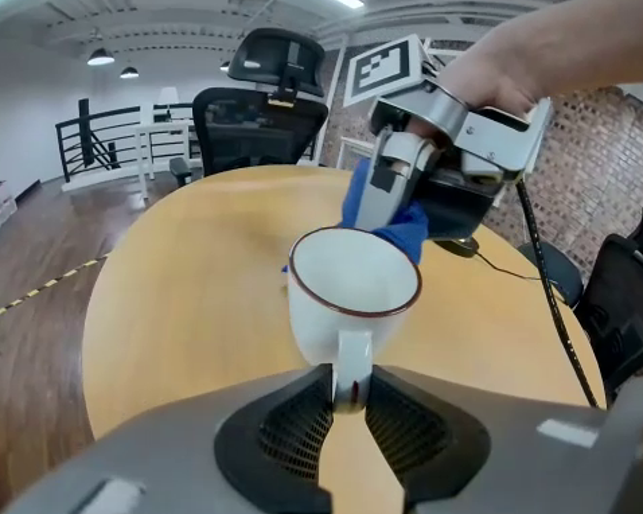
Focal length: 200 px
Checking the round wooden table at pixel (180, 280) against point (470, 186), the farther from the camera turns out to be the round wooden table at pixel (180, 280).
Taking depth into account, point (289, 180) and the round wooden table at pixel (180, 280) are 401 mm apart.
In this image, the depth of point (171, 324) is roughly 162 mm.
